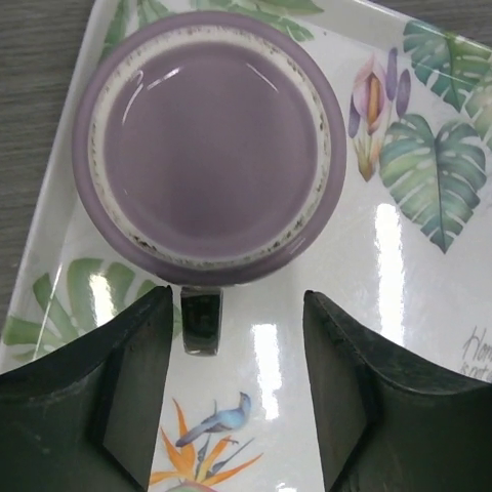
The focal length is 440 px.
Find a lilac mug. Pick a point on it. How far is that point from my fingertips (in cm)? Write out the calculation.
Where the fingertips would meet: at (236, 302), depth ≈ 14.9 cm
Lilac mug: at (209, 138), depth ≈ 12.8 cm
Ahead = object depth − fingertip depth = 12.8 − 14.9 = -2.1 cm
Right of the fingertips ≈ -0.7 cm
Down from the fingertips ≈ -5.0 cm
Straight-line distance = √(ahead² + right² + down²) = √((-2.1)² + (-0.7)² + (-5.0)²) = 5.5 cm
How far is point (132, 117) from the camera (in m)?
0.13
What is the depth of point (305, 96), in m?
0.13
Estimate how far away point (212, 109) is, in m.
0.13
